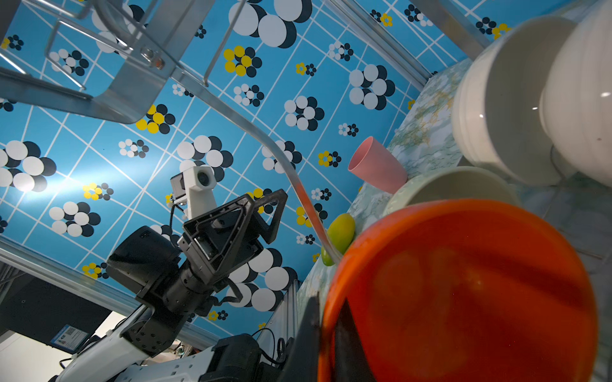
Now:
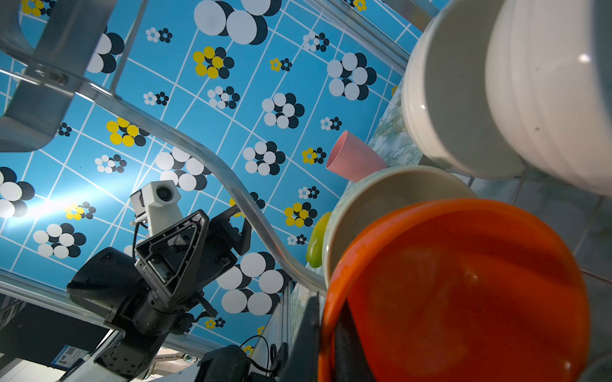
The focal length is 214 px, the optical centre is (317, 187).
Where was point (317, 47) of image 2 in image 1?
[342, 56]
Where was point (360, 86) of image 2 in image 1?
[378, 96]
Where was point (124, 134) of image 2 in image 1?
[150, 120]
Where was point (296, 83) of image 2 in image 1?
[318, 88]
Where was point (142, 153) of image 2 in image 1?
[164, 140]
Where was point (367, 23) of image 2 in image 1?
[391, 38]
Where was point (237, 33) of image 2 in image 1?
[267, 35]
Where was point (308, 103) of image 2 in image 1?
[328, 108]
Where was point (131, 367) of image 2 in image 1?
[156, 343]
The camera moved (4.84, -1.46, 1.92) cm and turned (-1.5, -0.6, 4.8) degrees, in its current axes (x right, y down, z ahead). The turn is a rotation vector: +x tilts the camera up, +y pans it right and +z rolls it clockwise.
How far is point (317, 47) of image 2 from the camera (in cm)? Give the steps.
In image 1: (342, 56)
Lens distortion: small, but non-square pixels can throw off triangulation
Estimated depth ≈ 61.3 cm
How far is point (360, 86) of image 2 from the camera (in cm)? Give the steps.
In image 1: (378, 96)
Lens distortion: small, but non-square pixels can throw off triangulation
Estimated depth ≈ 64.4 cm
